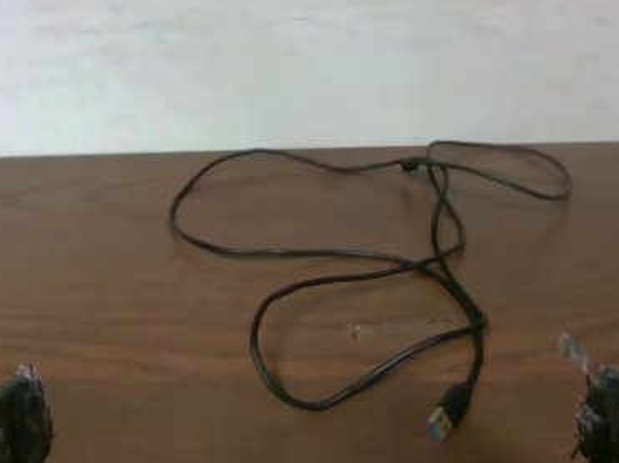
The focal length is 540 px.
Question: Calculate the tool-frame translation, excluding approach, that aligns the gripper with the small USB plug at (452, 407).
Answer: Right: 8.1 centimetres and down: 13.6 centimetres

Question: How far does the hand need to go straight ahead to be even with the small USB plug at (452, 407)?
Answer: 15.5 centimetres

